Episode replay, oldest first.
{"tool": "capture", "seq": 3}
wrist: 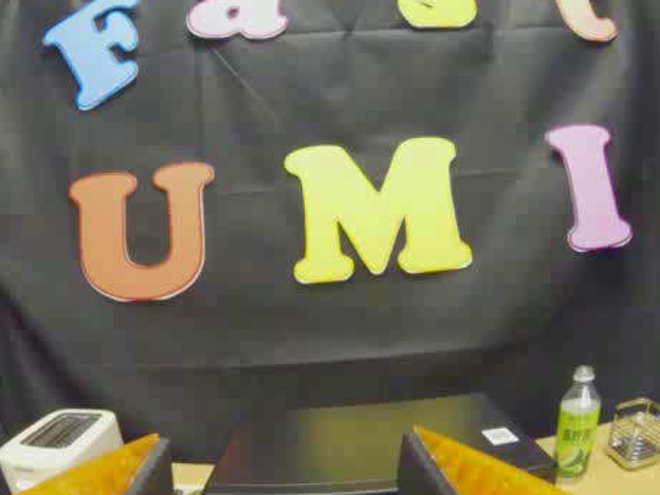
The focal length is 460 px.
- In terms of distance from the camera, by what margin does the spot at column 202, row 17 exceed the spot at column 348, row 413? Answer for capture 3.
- 337 mm
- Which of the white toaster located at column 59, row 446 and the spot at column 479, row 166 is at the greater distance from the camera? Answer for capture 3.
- The spot at column 479, row 166
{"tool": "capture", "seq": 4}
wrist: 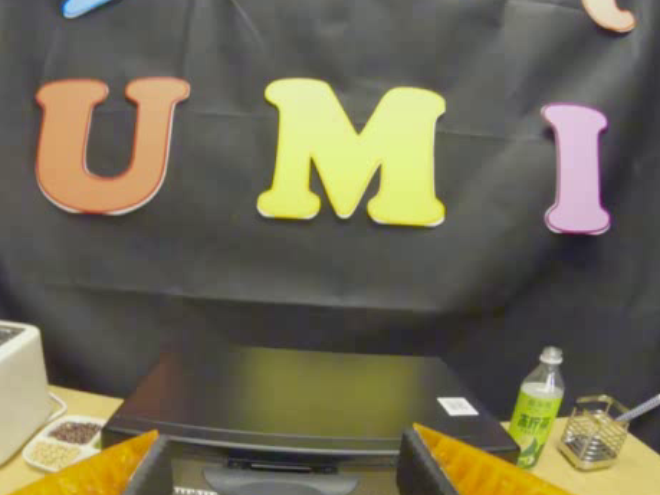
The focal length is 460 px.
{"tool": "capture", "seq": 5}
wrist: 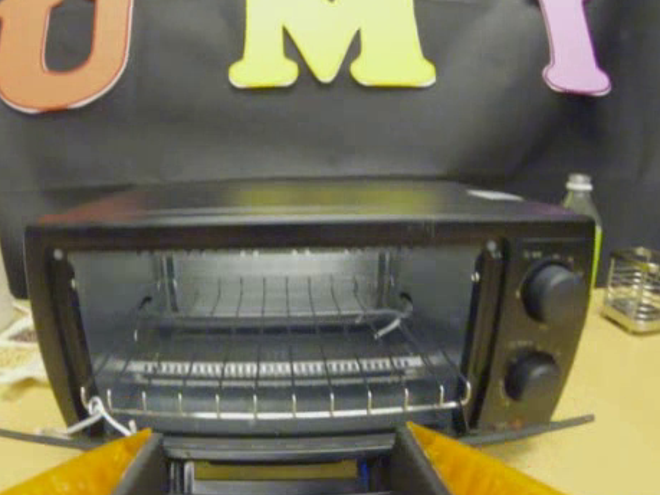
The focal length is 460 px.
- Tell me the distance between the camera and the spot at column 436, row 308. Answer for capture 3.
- 858 mm
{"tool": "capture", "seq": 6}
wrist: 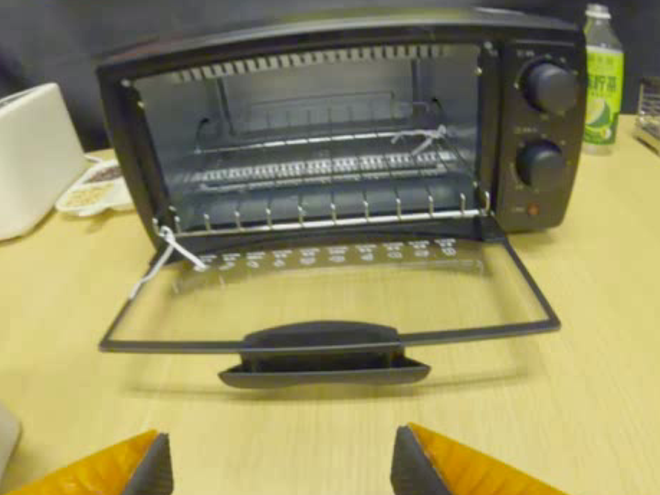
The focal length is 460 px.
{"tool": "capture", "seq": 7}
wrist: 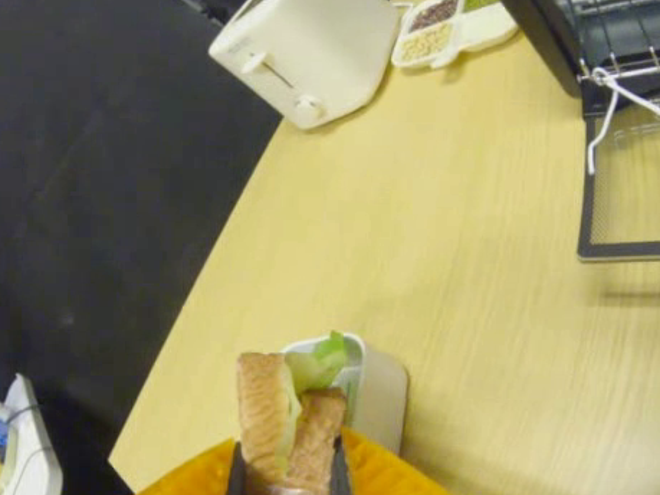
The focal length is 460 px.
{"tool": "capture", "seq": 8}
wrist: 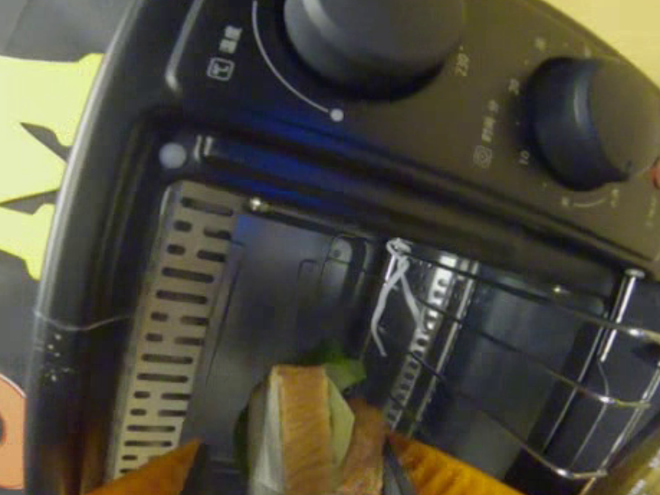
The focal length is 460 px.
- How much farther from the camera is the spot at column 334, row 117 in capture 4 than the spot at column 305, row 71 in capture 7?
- 400 mm
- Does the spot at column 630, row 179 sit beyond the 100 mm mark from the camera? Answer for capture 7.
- Yes
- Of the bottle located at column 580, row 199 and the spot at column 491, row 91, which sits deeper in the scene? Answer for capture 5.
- The spot at column 491, row 91
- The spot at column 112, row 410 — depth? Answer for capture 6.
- 244 mm
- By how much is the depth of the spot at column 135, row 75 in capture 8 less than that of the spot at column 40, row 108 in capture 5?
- 570 mm
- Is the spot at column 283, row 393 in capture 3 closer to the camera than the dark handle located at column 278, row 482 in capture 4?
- No
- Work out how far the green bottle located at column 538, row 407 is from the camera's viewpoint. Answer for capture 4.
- 505 mm
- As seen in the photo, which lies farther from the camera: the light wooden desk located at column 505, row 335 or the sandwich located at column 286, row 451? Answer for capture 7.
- The light wooden desk
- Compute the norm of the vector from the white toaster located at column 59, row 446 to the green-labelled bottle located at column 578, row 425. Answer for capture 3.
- 710 mm
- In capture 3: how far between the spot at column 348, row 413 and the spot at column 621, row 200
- 761 mm
